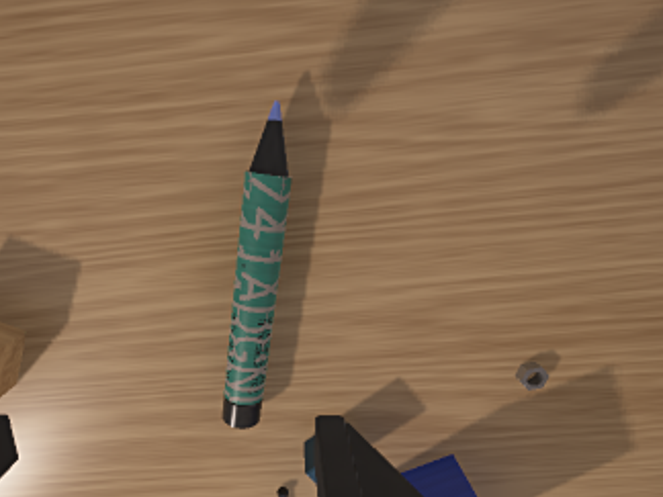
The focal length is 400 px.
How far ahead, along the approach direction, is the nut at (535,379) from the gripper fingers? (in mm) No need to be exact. about 69 mm
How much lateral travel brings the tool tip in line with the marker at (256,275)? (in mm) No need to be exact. right by 19 mm
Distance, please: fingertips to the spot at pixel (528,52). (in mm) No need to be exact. about 157 mm
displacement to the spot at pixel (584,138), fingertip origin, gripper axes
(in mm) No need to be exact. right by 129 mm; up by 70 mm; forward by 68 mm
